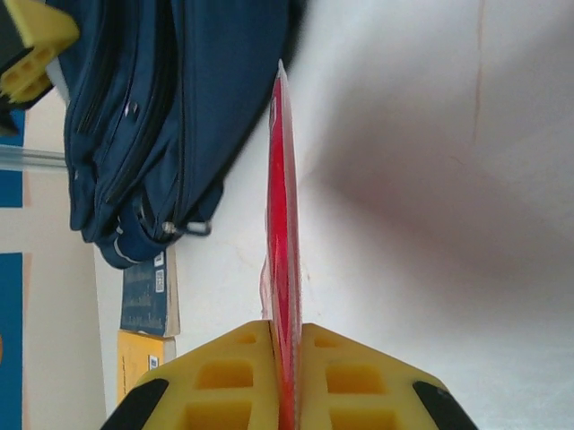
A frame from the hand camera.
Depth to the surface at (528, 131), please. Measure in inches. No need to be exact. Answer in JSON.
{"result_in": 5}
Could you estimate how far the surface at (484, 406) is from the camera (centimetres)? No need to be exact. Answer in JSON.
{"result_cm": 14}
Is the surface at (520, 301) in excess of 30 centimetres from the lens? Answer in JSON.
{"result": false}
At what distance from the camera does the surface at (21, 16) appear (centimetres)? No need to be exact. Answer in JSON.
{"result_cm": 20}
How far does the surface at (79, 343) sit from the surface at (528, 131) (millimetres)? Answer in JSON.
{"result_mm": 868}
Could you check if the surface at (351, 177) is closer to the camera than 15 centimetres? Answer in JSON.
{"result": false}
